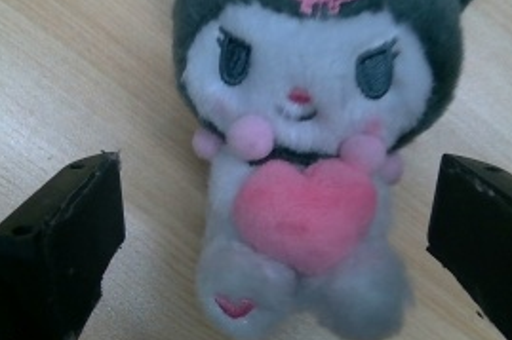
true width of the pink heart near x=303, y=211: 2.7 centimeters
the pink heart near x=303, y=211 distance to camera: 8.5 centimeters
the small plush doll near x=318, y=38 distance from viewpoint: 8.7 centimeters
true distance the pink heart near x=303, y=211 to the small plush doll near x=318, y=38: 3.6 centimeters
